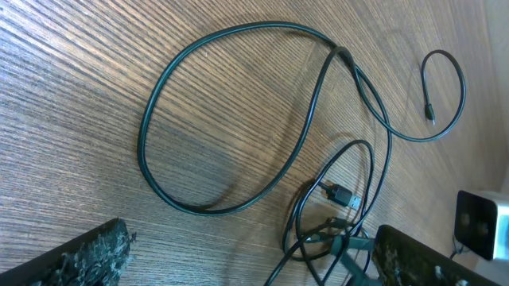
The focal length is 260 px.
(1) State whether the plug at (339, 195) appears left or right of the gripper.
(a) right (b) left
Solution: (a) right
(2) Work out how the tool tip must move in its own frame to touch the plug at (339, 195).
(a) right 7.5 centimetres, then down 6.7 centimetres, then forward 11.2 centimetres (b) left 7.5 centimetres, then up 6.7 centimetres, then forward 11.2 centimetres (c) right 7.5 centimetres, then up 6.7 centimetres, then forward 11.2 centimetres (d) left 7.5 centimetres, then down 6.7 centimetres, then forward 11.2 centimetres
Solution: (a) right 7.5 centimetres, then down 6.7 centimetres, then forward 11.2 centimetres
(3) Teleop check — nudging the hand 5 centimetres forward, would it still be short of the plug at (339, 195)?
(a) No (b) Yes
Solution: (b) Yes
